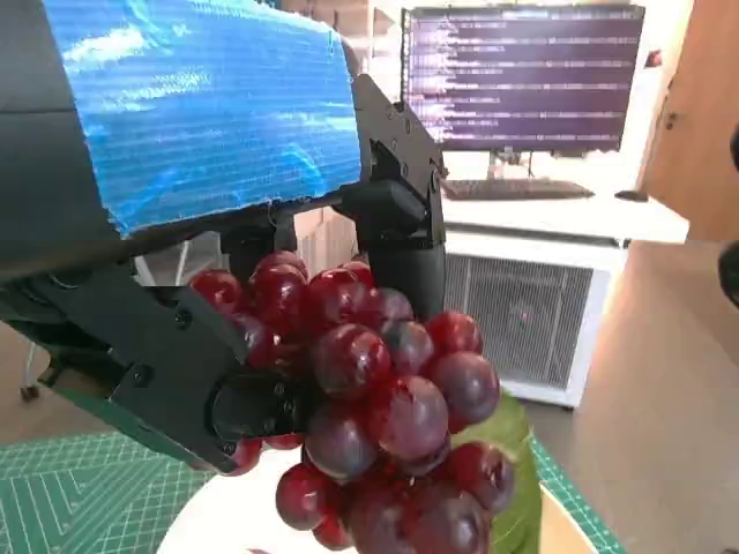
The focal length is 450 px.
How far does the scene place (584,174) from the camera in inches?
49.68

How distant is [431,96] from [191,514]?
3.626 ft

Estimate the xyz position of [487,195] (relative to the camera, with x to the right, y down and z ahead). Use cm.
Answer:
(31.5, -22.2, 118.9)

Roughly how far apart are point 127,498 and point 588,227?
39.83 inches

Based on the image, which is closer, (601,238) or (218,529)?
(218,529)

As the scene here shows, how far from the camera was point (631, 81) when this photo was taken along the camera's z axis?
1.06 m

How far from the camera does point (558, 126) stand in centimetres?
113.3

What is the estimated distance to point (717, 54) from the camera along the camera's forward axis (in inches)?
95.69

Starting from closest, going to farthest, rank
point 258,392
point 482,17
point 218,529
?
point 258,392
point 218,529
point 482,17

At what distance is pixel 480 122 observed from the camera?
115.6 centimetres

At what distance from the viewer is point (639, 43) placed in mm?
1025

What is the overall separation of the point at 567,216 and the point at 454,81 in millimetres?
431

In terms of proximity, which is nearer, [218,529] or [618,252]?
[218,529]

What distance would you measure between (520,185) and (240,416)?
1239 millimetres

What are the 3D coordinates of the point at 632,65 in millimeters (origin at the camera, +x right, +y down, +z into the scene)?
(617, -502, 1046)

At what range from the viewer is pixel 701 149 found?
8.372 ft

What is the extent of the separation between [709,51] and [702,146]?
50.1 centimetres

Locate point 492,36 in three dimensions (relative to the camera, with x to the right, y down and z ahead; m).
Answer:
(0.295, -0.577, 1.063)

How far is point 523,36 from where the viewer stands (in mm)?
1054

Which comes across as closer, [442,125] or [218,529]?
[218,529]

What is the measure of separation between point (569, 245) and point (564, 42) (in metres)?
0.47

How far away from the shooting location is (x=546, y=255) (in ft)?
3.58

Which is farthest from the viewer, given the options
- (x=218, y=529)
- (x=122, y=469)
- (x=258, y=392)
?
(x=122, y=469)
